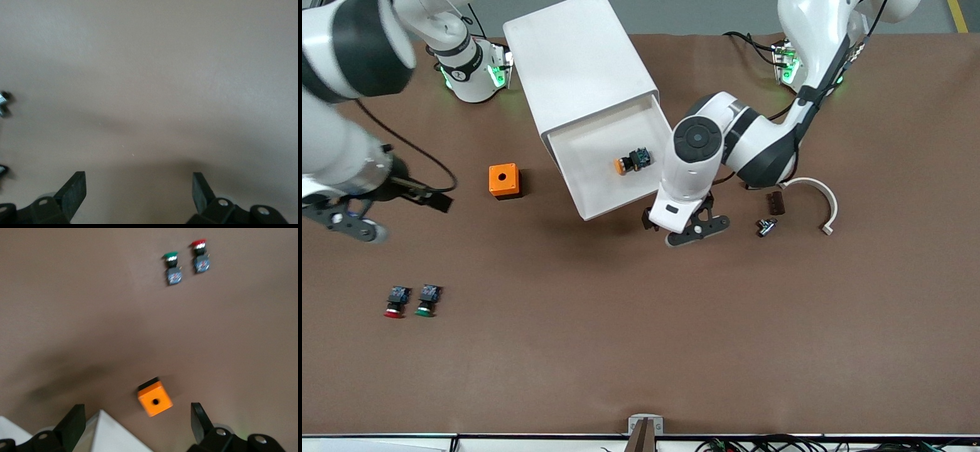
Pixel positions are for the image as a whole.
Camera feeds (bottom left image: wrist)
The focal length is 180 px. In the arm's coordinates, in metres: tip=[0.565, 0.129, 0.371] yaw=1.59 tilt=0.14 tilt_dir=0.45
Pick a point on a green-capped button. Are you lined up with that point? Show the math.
Green-capped button: pixel (172, 268)
Going straight down, the gripper lands at: (137, 330)
Error right in the image ≈ 0.097 m
Error up in the image ≈ 0.165 m
Image right, in the arm's axes = (cos(yaw), sin(yaw)) = (cos(1.59), sin(1.59)) = (-0.019, 1.000)
Image up, in the arm's axes = (-sin(yaw), cos(yaw)) = (-1.000, -0.019)
Move = error right · image right + error up · image up = 0.097 · (-0.019, 1.000) + 0.165 · (-1.000, -0.019) = (-0.167, 0.094) m
New position = tip + move = (0.565, 0.129) + (-0.167, 0.094) = (0.398, 0.223) m
Length of the move = √((-0.167)² + 0.094²) = 0.192 m
Lined up (within 0.02 m)? 0.192 ≥ 0.02, so no
